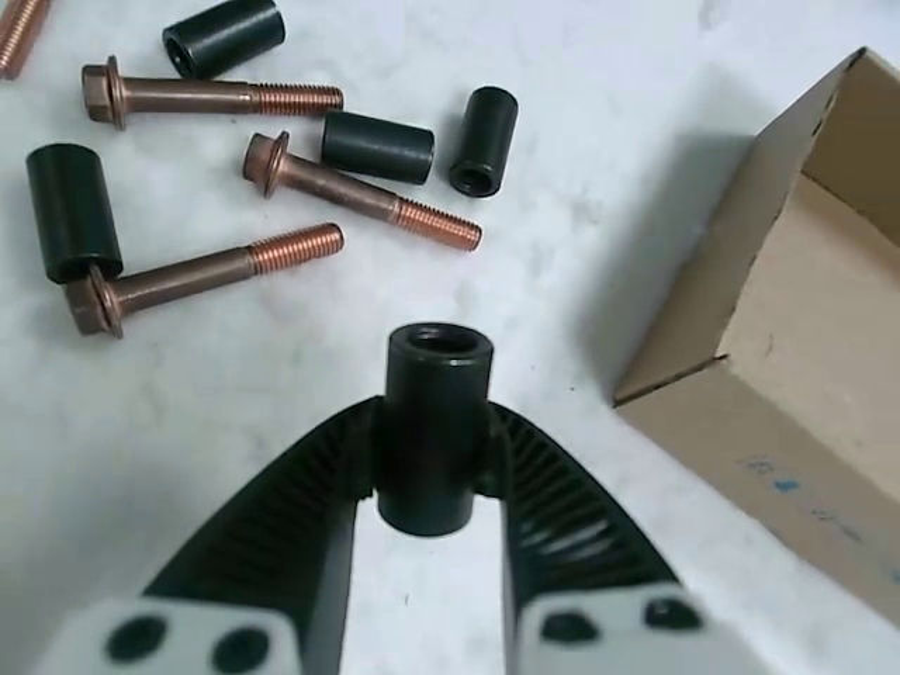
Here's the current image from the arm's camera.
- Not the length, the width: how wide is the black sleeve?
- Just about 0.9 inches.
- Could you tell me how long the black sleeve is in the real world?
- It's about 1.7 inches long.
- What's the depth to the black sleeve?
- It's about 4.5 inches away.
